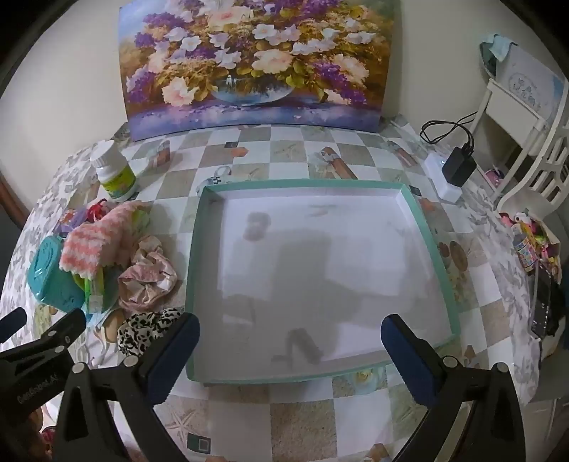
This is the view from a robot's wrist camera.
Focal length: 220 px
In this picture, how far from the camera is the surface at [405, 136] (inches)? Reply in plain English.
Looking through the camera, the surface at [405, 136] is about 17.1 in away.
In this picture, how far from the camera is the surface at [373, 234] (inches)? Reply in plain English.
Looking through the camera, the surface at [373, 234] is about 10.9 in away.
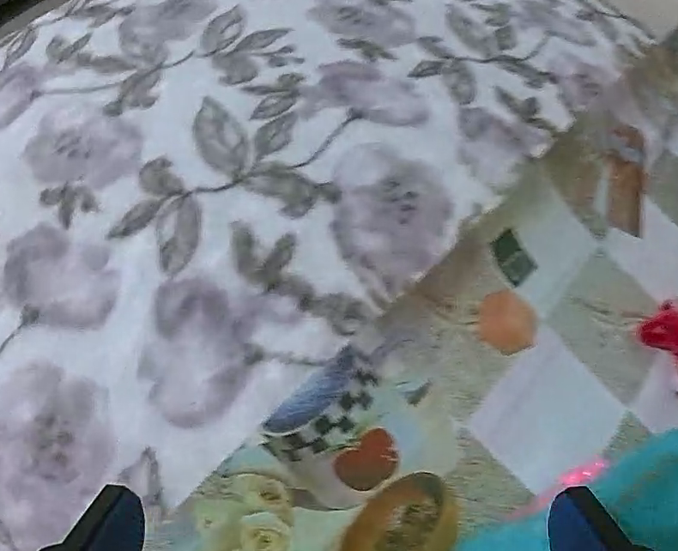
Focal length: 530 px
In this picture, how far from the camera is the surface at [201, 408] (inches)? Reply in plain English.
Looking through the camera, the surface at [201, 408] is about 7.9 in away.
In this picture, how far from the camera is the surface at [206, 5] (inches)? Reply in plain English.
Looking through the camera, the surface at [206, 5] is about 12.7 in away.
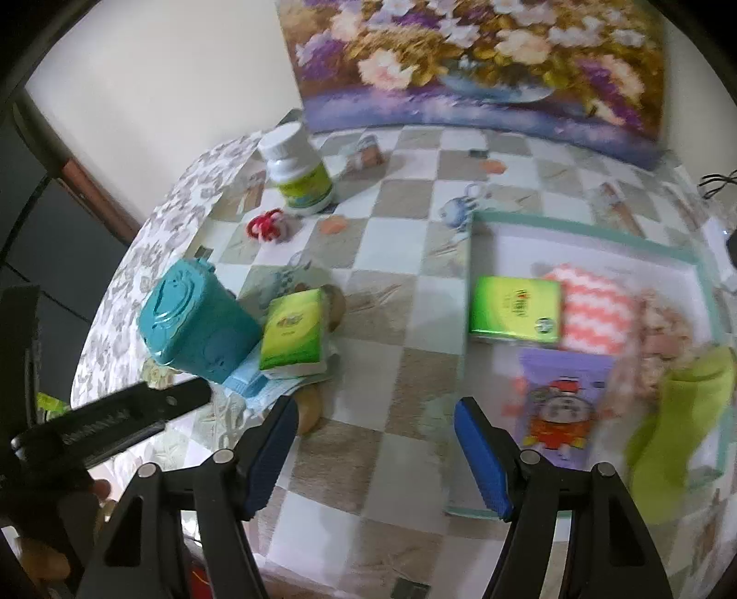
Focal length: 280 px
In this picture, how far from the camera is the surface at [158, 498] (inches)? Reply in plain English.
Looking through the camera, the surface at [158, 498] is about 2.0 in away.
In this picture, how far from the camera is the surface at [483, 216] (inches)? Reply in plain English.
Looking through the camera, the surface at [483, 216] is about 8.8 in away.
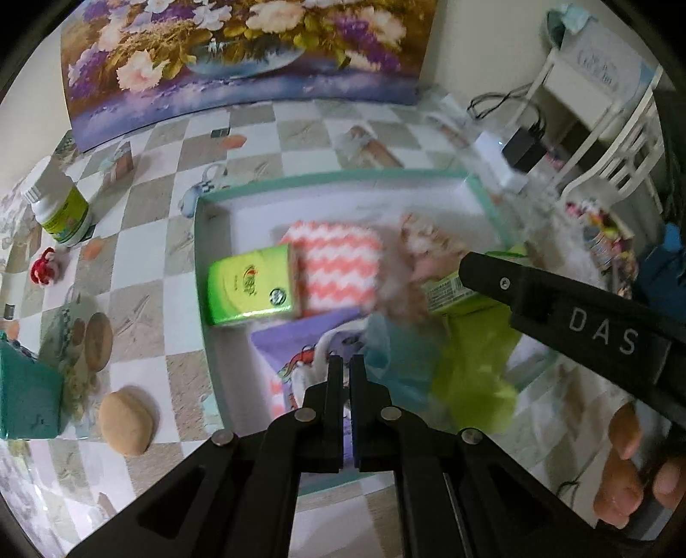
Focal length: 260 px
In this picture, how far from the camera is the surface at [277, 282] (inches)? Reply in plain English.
Looking through the camera, the surface at [277, 282] is about 6.3 in away.
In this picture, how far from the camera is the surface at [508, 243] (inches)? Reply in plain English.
Looking through the camera, the surface at [508, 243] is about 9.5 in away.
